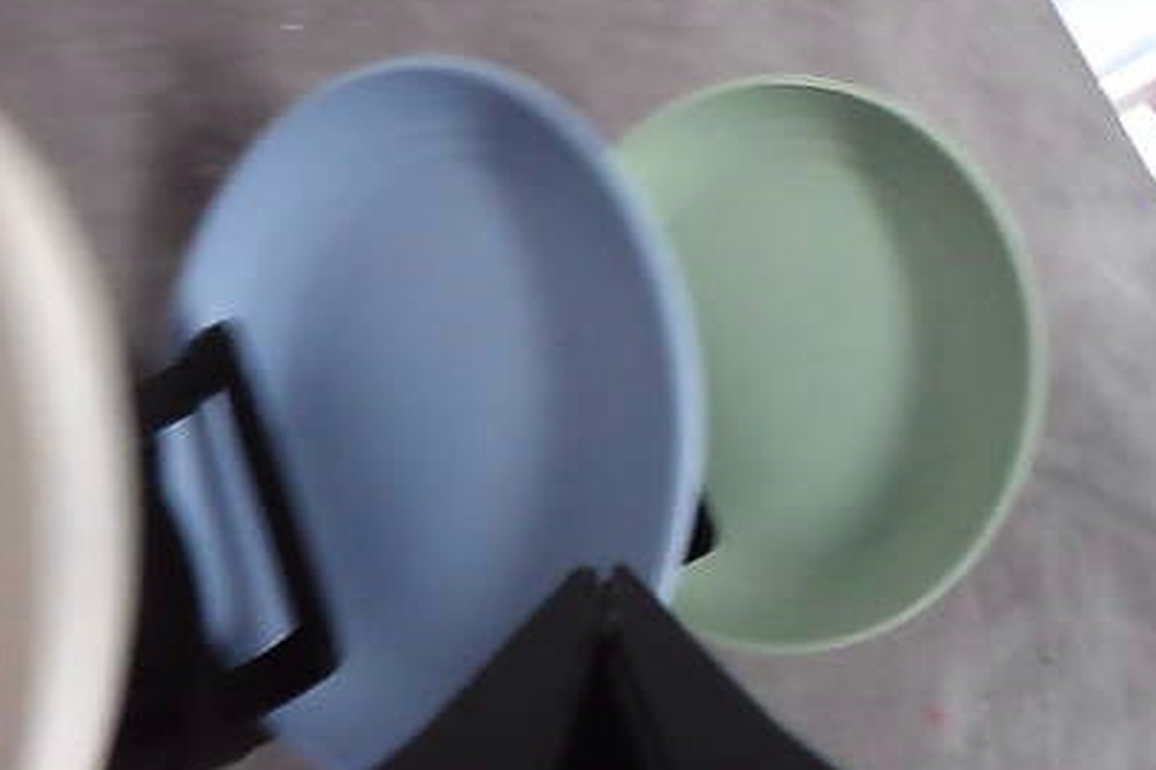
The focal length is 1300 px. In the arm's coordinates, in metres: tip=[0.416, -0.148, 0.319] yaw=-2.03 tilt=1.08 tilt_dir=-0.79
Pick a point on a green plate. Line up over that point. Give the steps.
Green plate: at (848, 253)
Where the gripper would land: below the image
Offset right in the image ~ 0.191 m
Offset up in the image ~ 0.243 m
Image right, in the arm's axes = (cos(yaw), sin(yaw)) = (cos(-2.03), sin(-2.03)) = (-0.443, -0.896)
Image up, in the arm's axes = (-sin(yaw), cos(yaw)) = (0.896, -0.443)
Move = offset right * image right + offset up * image up = 0.191 * (-0.443, -0.896) + 0.243 * (0.896, -0.443) = (0.133, -0.279) m
New position = tip + move = (0.416, -0.148) + (0.133, -0.279) = (0.549, -0.427) m
Length of the move = sqrt(0.133**2 + (-0.279)**2) = 0.309 m
Lined up already (within 0.02 m)? 0.309 >= 0.02, so no
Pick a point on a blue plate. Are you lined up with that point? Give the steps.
Blue plate: at (442, 276)
Where the gripper would land: below the image
Offset right in the image ~ 0.051 m
Offset up in the image ~ 0.192 m
Image right, in the arm's axes = (cos(yaw), sin(yaw)) = (cos(-2.03), sin(-2.03)) = (-0.443, -0.896)
Image up, in the arm's axes = (-sin(yaw), cos(yaw)) = (0.896, -0.443)
Move = offset right * image right + offset up * image up = 0.051 * (-0.443, -0.896) + 0.192 * (0.896, -0.443) = (0.149, -0.131) m
New position = tip + move = (0.416, -0.148) + (0.149, -0.131) = (0.565, -0.279) m
Length of the move = sqrt(0.149**2 + (-0.131)**2) = 0.198 m
Lined up (within 0.02 m)? 0.198 >= 0.02, so no
